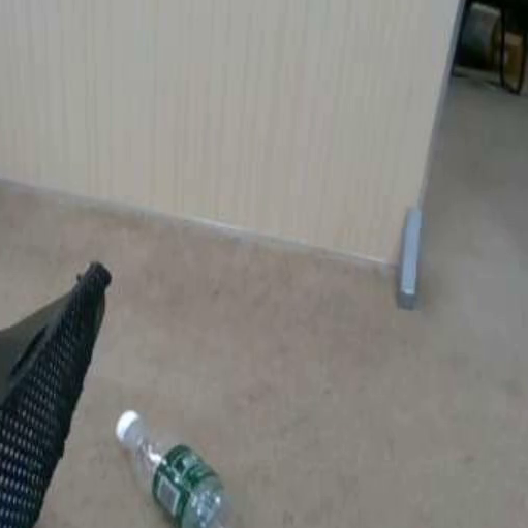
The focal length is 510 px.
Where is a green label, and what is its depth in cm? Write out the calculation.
Pixel: (181, 471)
Opposite edges: (157, 468), (192, 492)
Span in the image = √((192 - 157)² + (492 - 468)²) = 42 px
Actual span ≈ 4.8 cm
Depth = focal length × actual span / span in the image = 510 × 4.8 / 42 = 58.3 cm
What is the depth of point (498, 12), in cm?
351.3
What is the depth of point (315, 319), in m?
0.925
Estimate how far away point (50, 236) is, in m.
0.995
